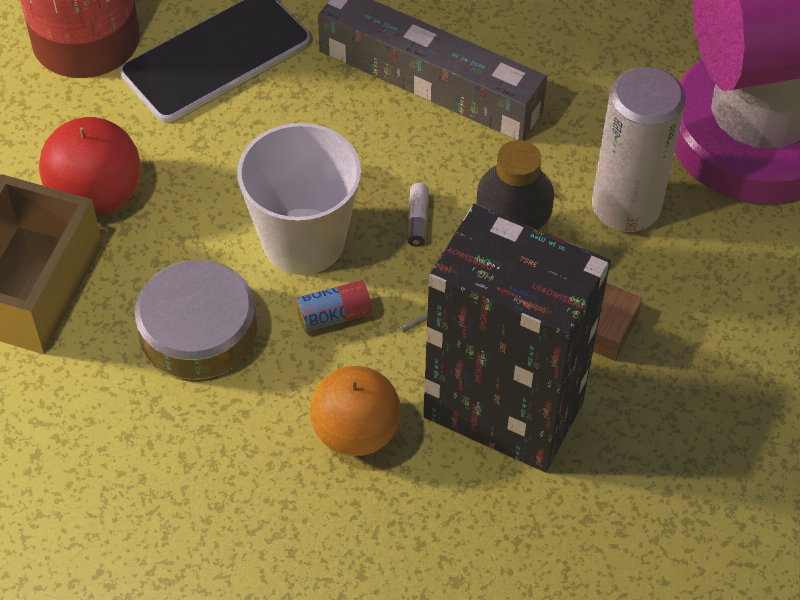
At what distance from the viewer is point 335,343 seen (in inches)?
48.77

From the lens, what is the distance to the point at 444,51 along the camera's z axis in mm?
1336

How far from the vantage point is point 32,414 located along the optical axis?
1203 mm

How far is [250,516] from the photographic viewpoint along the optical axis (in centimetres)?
116.1

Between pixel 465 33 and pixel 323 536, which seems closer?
pixel 323 536

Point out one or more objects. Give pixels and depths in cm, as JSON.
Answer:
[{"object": "box", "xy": [511, 335], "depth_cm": 106.6}]

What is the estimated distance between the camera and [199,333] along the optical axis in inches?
47.27

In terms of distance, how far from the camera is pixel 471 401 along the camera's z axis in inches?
45.44

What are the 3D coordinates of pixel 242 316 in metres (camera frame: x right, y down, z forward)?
(-0.111, 0.012, 1.209)

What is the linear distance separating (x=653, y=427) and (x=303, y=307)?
261mm

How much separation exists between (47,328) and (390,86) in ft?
1.13

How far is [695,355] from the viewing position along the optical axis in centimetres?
123.6

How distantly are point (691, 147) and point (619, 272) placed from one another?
11.5 cm

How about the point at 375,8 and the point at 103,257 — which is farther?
the point at 375,8

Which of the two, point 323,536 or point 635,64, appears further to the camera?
point 635,64

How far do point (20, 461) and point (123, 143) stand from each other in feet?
0.81

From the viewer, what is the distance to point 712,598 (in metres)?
1.13

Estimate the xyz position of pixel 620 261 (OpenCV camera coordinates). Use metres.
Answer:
(0.165, -0.029, 1.281)
